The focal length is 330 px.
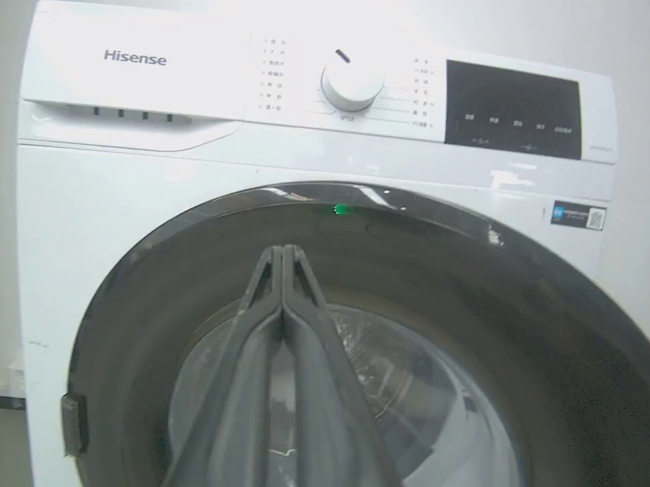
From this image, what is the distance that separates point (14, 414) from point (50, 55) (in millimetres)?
1084

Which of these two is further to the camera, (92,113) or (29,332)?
(29,332)

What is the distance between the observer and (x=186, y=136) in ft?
0.890

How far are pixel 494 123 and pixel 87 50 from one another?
1.189 ft

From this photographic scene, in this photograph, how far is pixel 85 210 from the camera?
0.265m

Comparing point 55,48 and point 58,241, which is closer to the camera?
point 55,48

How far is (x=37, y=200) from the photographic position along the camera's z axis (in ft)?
0.843

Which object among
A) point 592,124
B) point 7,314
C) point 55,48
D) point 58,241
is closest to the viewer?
point 55,48

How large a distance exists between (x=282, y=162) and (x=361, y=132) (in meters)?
0.078

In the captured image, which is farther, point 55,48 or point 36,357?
point 36,357

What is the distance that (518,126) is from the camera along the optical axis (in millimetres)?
335

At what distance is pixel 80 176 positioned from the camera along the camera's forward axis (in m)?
0.257

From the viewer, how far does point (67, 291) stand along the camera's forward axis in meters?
0.281

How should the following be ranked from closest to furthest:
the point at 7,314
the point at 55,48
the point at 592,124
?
1. the point at 55,48
2. the point at 592,124
3. the point at 7,314

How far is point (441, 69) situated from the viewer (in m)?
0.320

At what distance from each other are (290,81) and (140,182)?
6.29 inches

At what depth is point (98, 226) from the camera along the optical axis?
27.1 cm

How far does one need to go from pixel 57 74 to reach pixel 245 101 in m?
0.149

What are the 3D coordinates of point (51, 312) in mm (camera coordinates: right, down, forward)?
(-259, 67, 282)

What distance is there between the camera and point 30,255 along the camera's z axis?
0.886ft

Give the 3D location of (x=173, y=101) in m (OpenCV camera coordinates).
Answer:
(-0.125, -0.118, 0.257)

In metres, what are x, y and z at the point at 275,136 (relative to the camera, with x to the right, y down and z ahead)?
(-0.045, -0.095, 0.289)

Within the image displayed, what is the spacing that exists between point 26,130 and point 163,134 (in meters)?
0.111
